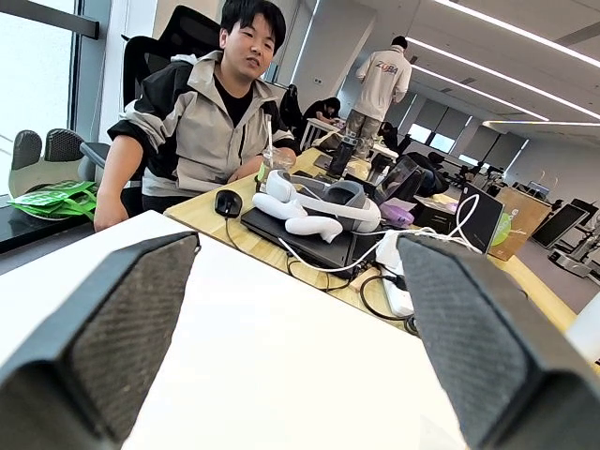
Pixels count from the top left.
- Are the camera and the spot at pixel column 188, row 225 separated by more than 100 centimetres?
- no
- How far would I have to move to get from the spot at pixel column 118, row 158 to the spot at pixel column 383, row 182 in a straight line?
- 91.0 centimetres
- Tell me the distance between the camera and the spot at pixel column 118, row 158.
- 74.2 centimetres
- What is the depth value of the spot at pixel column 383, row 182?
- 114.8 centimetres
